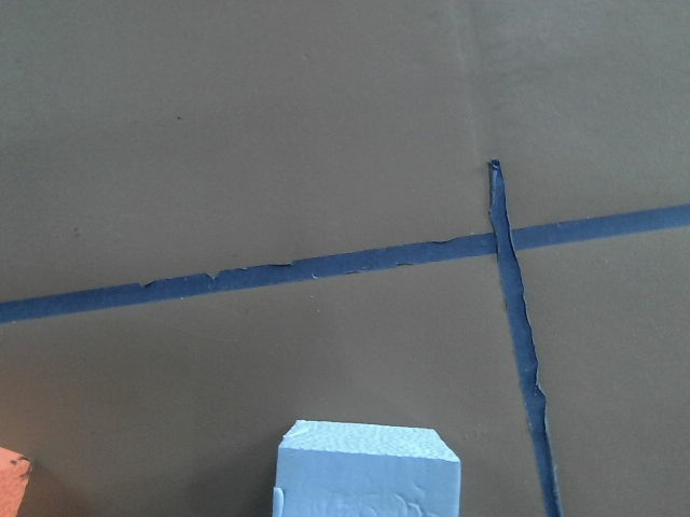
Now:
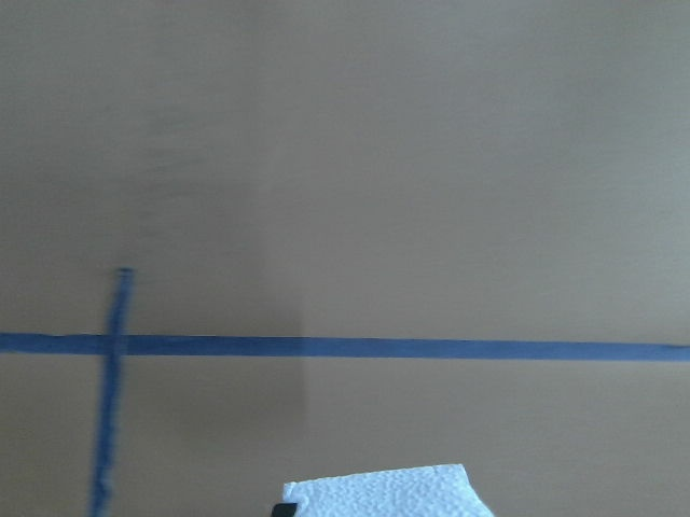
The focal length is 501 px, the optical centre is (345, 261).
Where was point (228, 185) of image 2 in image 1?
[573, 59]
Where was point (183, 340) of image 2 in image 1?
[573, 223]
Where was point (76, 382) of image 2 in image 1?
[475, 286]
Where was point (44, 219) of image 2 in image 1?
[403, 129]
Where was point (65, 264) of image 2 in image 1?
[434, 169]
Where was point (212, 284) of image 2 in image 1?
[587, 161]
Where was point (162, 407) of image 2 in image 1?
[570, 297]
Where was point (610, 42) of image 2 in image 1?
out of view
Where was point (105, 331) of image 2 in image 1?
[490, 228]
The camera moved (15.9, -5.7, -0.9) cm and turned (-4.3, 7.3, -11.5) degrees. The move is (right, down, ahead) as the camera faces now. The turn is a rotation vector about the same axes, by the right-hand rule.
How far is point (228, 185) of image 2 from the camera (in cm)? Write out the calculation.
Match in image 1: (573, 59)
Lens distortion: small
With the camera's turn undone = (573, 59) rotated by (4.3, -7.3, 11.5) degrees = (543, 69)
Disparity in x = 543 − 228 = 315 px
Pixels from centre = 543 − 345 = 198 px
Depth = (focal length × move right − pixels from centre × move ahead) ÷ disparity = (501 × 15.9 − 198 × (-0.9)) ÷ 315 = (7965.9 − (-178.2)) ÷ 315 = 8144.1 ÷ 315 = 25.9 cm
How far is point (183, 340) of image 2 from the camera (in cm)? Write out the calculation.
Match in image 1: (573, 223)
Lens distortion: small
With the camera's turn undone = (573, 223) rotated by (4.3, -7.3, 11.5) degrees = (508, 226)
Disparity in x = 508 − 183 = 325 px
Pixels from centre = 508 − 345 = 163 px
Depth = (focal length × move right − pixels from centre × move ahead) ÷ disparity = (501 × 15.9 − 163 × (-0.9)) ÷ 325 = (7965.9 − (-146.7)) ÷ 325 = 8112.6 ÷ 325 = 25.0 cm
